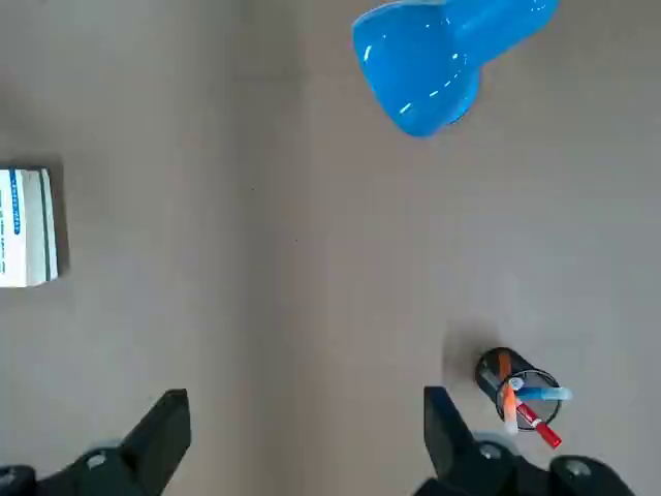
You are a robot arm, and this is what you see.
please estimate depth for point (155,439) Depth: 112 millimeters.
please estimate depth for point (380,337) Depth: 628 millimeters.
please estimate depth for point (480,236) Depth: 609 millimeters.
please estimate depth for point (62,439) Depth: 653 millimeters.
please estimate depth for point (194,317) Depth: 628 millimeters.
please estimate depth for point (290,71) Depth: 588 millimeters.
